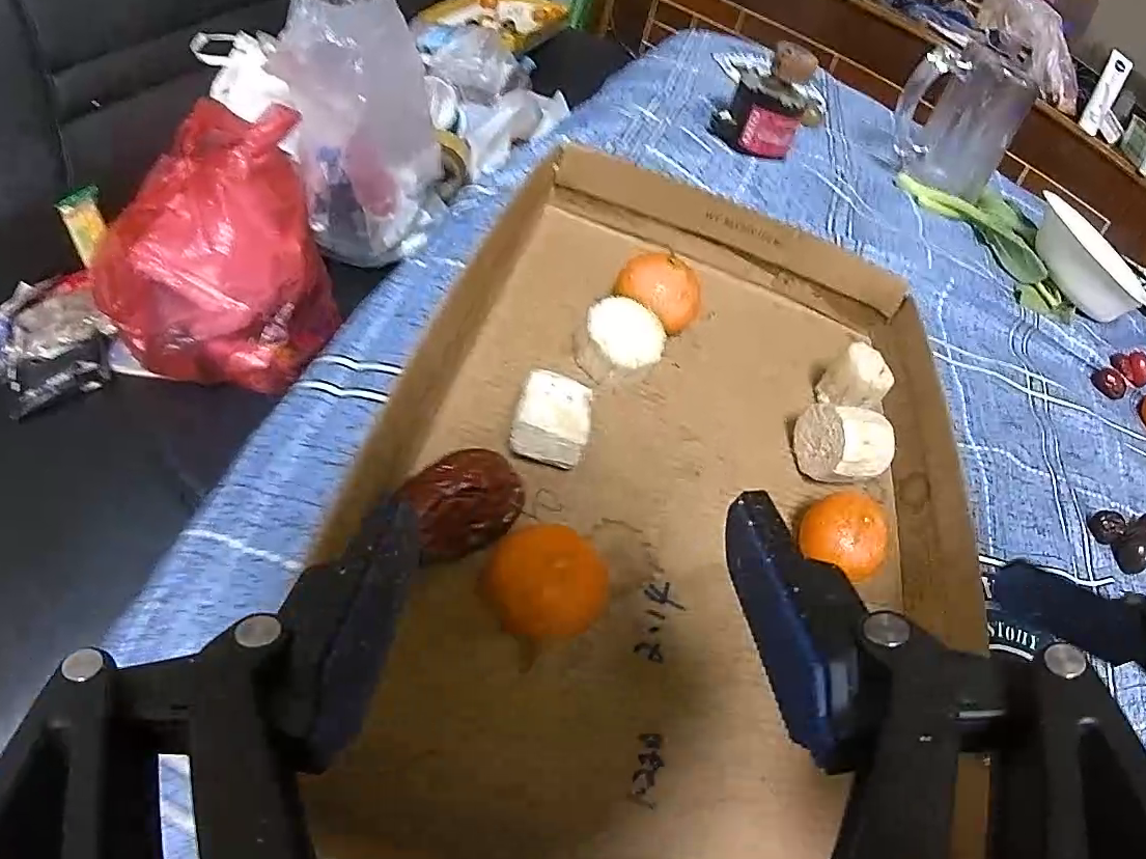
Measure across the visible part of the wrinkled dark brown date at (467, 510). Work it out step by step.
True size ≈ 2.8 cm
Opposite edges: (442, 458), (484, 546)
Apparent size = sqrt((484 - 442)^2 + (546 - 458)^2) = 98 px
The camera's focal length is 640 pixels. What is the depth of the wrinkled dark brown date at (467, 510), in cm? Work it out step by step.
Distance from the camera = focal length * true size / apparent size = 640 * 2.8 / 98 = 18.3 cm
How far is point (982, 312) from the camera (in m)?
0.377
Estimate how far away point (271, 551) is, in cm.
17.0
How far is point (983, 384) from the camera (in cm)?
32.8
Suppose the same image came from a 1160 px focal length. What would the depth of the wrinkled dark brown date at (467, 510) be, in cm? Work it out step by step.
Distance from the camera = focal length * true size / apparent size = 1160 * 2.8 / 98 = 33.1 cm
